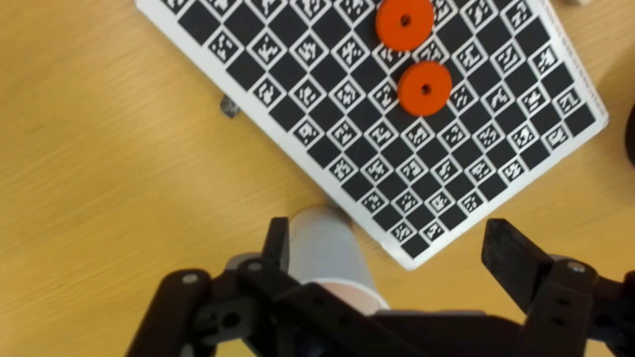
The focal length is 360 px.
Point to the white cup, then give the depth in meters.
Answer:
[325, 248], 0.250 meters

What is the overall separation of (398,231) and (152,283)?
0.784ft

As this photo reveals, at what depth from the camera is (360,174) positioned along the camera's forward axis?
285mm

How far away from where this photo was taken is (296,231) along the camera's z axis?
0.946ft

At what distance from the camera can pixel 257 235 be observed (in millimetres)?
331

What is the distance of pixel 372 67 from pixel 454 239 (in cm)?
18.4

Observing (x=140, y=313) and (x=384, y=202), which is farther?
(x=140, y=313)

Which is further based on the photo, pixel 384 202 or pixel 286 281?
pixel 384 202

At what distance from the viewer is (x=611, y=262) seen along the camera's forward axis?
1.182 ft

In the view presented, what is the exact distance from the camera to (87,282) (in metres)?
0.35

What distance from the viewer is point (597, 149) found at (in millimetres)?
304

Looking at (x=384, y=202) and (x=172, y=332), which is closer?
(x=172, y=332)

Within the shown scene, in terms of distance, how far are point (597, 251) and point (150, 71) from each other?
1.403ft

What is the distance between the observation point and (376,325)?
82mm

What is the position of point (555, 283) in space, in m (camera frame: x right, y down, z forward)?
(0.065, 0.028, 0.100)

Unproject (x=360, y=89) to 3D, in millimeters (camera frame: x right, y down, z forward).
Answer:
(30, -65, 258)

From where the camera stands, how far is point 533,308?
0.294 ft

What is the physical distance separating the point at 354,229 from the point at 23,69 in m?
0.28
